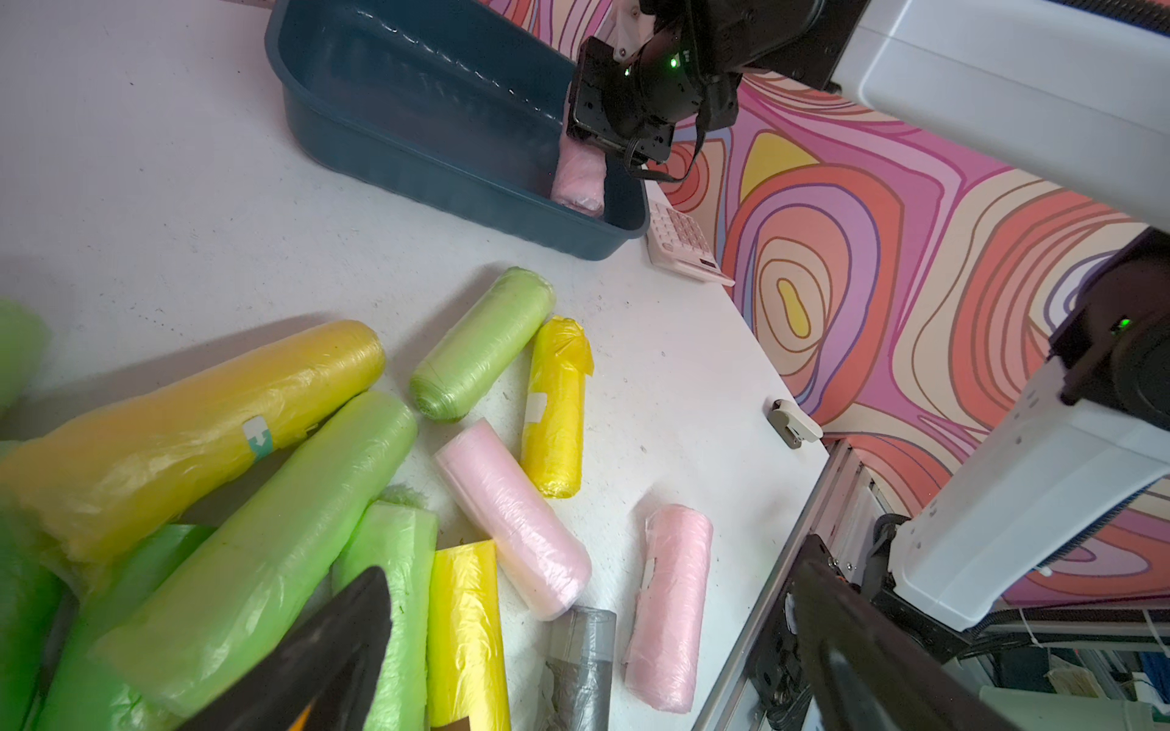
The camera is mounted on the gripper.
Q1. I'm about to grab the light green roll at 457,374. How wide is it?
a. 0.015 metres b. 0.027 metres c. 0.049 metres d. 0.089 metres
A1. c.

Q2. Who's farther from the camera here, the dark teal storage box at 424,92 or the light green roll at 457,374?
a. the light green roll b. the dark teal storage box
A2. b.

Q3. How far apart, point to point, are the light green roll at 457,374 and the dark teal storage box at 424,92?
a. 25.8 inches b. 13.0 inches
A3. b.

